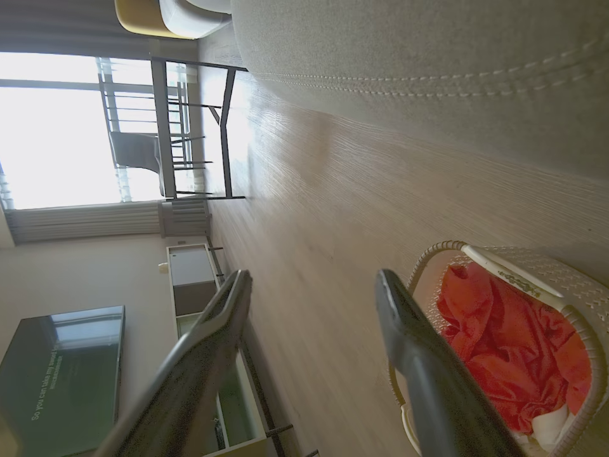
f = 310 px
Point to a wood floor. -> (286, 191)
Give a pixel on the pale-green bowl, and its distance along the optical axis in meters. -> I can't spot any pale-green bowl.
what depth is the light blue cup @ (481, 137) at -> I can't tell, because I don't see any light blue cup.
